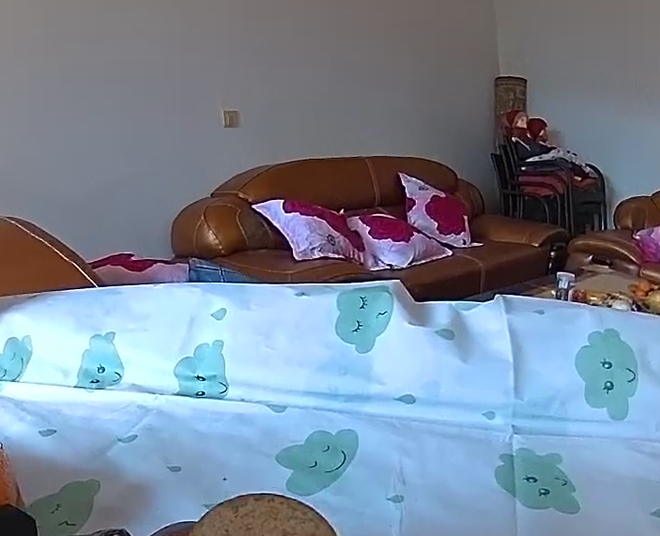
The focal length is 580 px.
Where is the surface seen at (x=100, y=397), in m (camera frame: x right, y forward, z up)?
(-0.172, 0.401, -0.093)

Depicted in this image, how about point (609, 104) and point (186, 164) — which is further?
point (609, 104)

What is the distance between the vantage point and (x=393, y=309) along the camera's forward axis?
412mm

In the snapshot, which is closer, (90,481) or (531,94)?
(90,481)

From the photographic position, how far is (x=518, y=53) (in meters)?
4.269

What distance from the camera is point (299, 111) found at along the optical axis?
3.121 meters

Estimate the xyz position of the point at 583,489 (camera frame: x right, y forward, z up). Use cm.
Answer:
(14.1, 27.4, -11.0)

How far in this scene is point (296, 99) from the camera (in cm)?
310.5

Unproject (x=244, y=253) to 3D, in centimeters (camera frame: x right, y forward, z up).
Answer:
(-35.4, 240.8, 6.2)

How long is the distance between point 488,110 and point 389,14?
3.961 ft

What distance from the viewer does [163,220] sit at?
263.4 centimetres

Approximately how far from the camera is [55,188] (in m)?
2.267

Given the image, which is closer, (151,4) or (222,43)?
(151,4)

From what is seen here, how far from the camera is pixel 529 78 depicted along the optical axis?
13.909 ft

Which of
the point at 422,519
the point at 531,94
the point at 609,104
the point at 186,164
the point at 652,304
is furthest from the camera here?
the point at 531,94

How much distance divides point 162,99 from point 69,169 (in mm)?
567

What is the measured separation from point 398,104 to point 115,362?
3461mm

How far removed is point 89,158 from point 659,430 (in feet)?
8.091

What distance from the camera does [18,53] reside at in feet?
6.869

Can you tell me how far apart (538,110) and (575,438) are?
439.5 cm

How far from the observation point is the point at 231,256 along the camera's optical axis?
240.1 cm

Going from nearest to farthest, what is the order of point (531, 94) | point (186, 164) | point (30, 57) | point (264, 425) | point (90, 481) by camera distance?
point (90, 481)
point (264, 425)
point (30, 57)
point (186, 164)
point (531, 94)

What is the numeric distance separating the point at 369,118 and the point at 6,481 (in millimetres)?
3497
